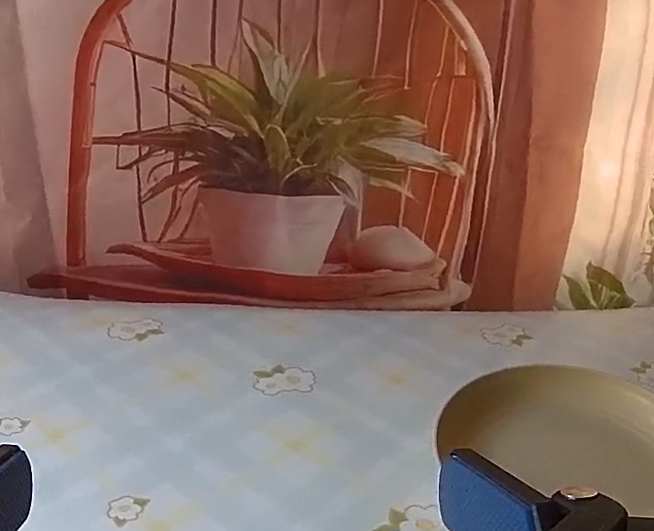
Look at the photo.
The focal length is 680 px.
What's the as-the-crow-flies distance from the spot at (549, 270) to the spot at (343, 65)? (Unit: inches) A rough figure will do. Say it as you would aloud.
thirteen inches

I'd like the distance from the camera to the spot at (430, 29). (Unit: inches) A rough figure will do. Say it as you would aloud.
twenty-four inches

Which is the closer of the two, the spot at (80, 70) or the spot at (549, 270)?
the spot at (80, 70)

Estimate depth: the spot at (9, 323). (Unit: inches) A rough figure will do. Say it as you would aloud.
twenty-one inches

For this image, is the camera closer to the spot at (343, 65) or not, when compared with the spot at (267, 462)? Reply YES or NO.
NO

